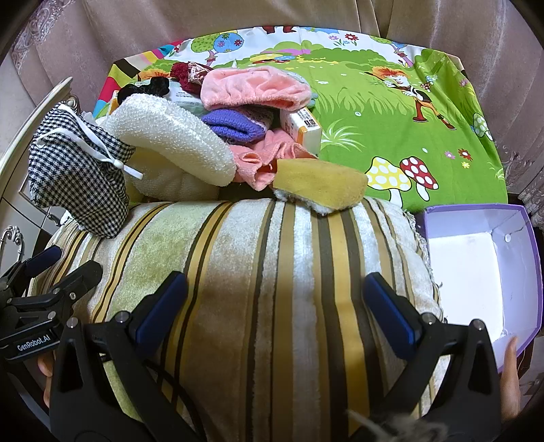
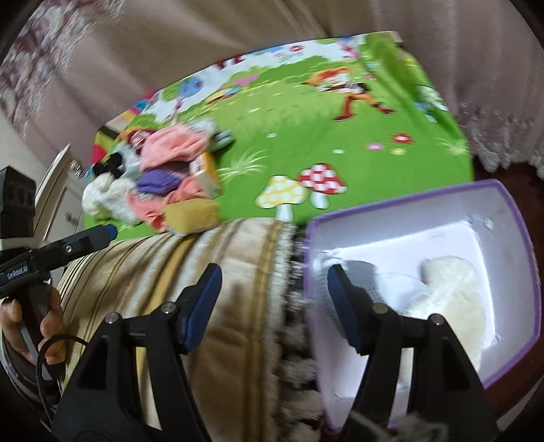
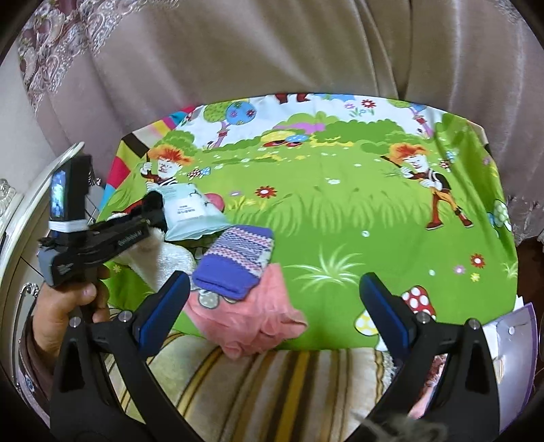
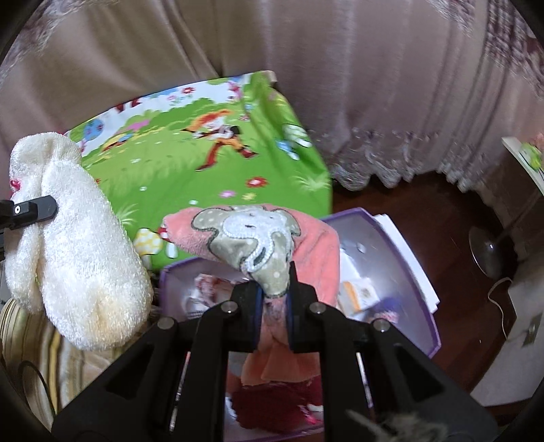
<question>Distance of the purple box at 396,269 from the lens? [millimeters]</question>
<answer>253 millimetres</answer>
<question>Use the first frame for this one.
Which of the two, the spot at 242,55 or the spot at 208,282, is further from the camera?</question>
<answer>the spot at 242,55</answer>
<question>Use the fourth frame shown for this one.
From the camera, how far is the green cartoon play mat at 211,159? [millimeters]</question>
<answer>381 millimetres</answer>
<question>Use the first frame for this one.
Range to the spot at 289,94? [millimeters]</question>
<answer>202 millimetres</answer>
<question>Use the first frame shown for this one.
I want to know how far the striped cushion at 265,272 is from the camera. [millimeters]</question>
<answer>106 millimetres</answer>
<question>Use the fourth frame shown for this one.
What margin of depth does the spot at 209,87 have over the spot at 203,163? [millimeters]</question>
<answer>215 millimetres</answer>
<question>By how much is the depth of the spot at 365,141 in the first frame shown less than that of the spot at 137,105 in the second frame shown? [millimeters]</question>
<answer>335 millimetres</answer>
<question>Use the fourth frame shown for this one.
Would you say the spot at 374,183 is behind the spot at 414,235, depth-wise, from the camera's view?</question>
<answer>yes</answer>
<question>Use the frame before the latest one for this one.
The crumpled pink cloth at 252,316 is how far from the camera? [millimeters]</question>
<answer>193 millimetres</answer>
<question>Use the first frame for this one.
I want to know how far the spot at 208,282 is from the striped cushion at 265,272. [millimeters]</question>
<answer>32 millimetres</answer>
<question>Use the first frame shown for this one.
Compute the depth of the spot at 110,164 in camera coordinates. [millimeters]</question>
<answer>119 millimetres</answer>
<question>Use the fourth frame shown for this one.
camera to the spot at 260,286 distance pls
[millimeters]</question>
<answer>95 millimetres</answer>
